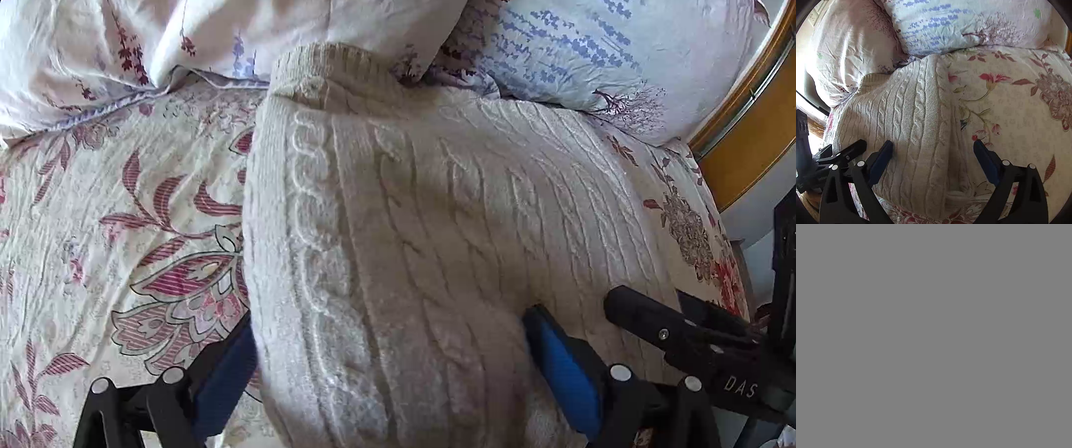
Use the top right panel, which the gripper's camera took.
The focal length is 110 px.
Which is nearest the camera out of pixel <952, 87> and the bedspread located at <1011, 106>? the bedspread located at <1011, 106>
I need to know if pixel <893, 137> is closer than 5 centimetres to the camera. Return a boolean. false
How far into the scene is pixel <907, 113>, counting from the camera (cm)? approx. 11.3 centimetres
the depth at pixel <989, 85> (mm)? approx. 145 millimetres
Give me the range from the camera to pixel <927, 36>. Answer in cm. approx. 17.1 centimetres
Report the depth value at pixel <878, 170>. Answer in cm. approx. 7.0 centimetres
